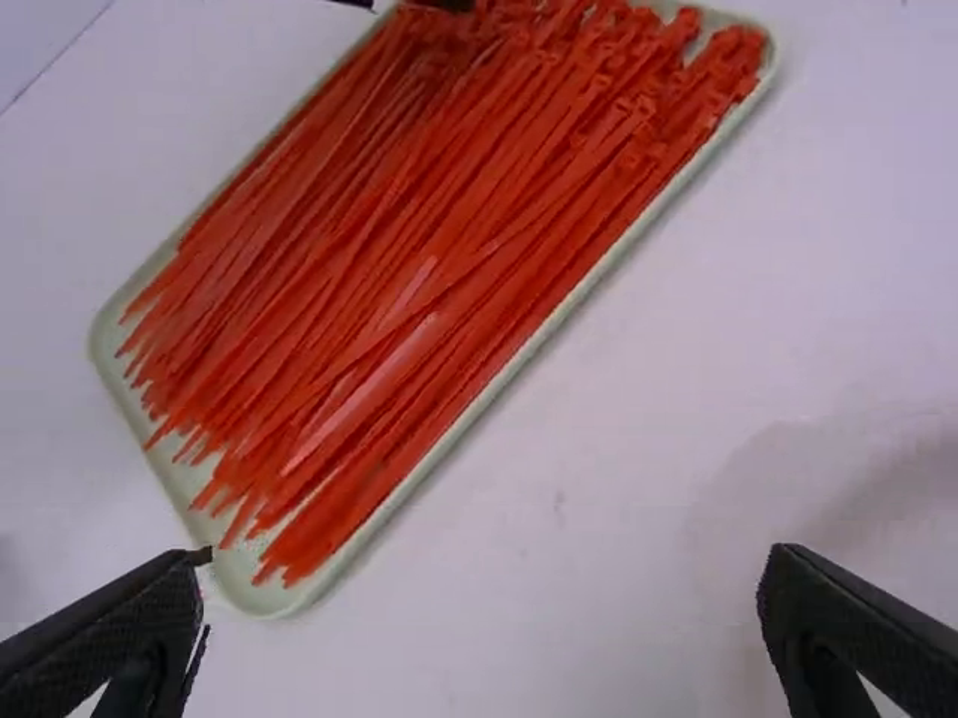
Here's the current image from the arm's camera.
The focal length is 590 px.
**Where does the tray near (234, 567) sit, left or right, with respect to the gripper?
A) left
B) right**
A) left

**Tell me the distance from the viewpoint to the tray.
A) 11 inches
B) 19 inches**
A) 11 inches

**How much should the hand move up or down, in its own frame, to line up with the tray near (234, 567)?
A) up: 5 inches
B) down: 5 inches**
B) down: 5 inches

